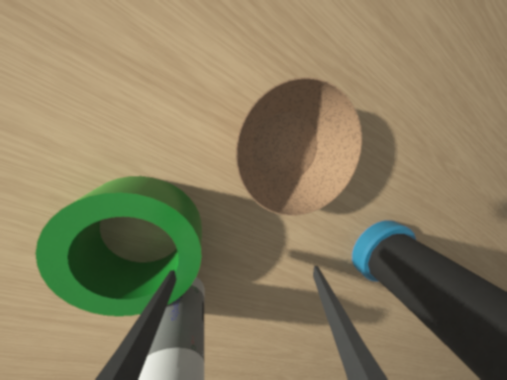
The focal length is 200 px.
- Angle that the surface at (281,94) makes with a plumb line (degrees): 30 deg
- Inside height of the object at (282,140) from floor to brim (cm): 4 cm
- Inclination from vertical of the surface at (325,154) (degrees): 40 deg
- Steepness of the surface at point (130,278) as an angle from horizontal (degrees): 90 deg
